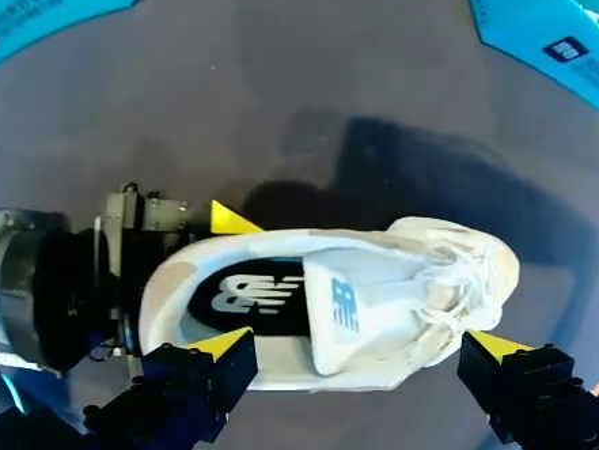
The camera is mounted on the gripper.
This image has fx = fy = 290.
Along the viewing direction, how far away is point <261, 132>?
22.1 centimeters
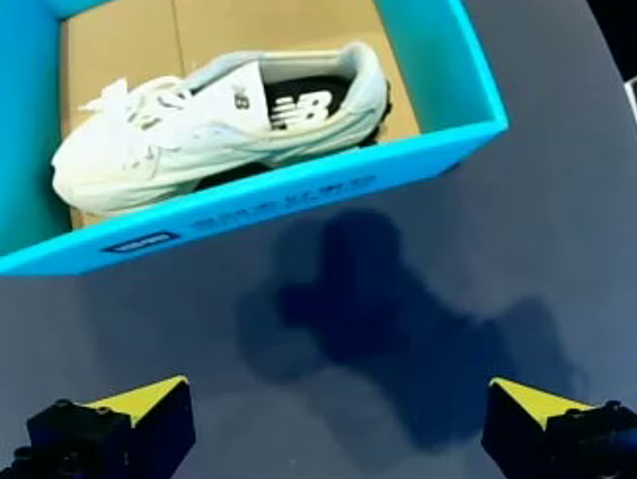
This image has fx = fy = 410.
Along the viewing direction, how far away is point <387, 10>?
36.0 centimeters
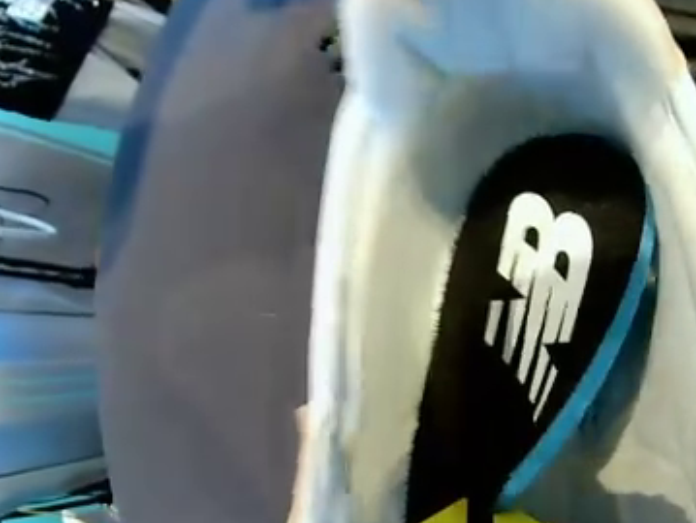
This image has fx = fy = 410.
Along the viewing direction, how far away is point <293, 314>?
19.4 centimeters
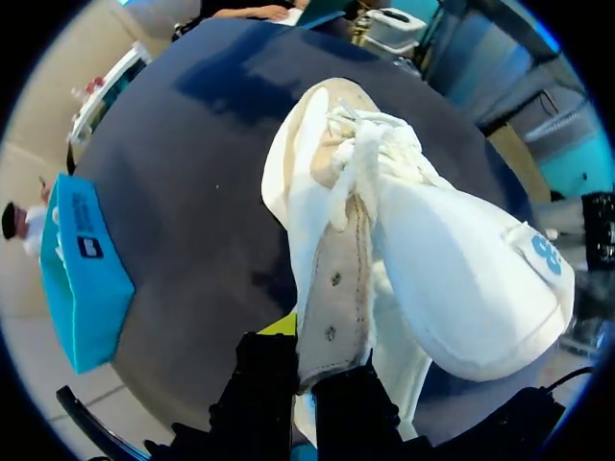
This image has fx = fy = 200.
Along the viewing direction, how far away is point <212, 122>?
27.9 centimeters
